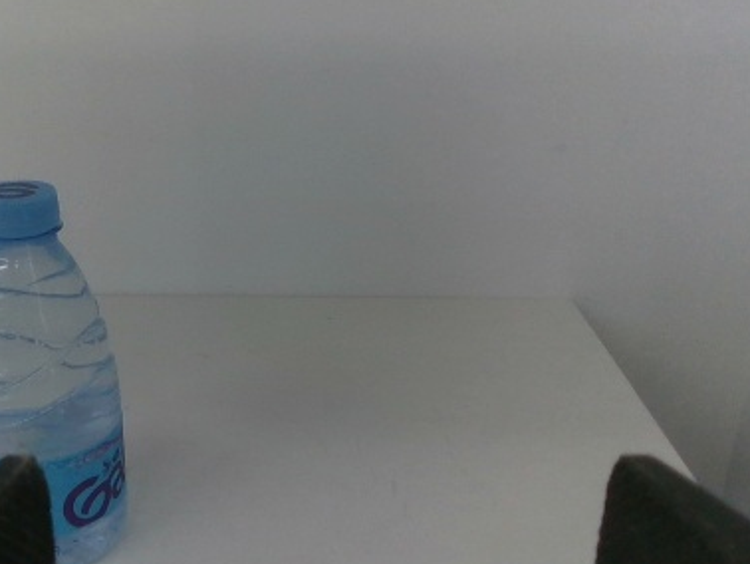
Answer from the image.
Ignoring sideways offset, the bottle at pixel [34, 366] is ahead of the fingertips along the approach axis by 8in.
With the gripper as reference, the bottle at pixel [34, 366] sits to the left.
